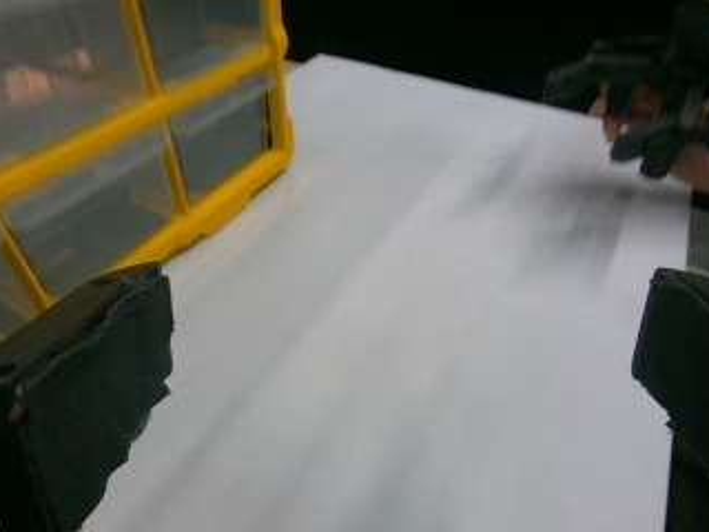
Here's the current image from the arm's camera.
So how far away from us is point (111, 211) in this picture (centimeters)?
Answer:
31.8 cm
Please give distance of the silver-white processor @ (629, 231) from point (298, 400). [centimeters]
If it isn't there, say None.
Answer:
None
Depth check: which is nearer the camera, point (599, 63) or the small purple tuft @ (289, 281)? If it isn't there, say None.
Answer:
None
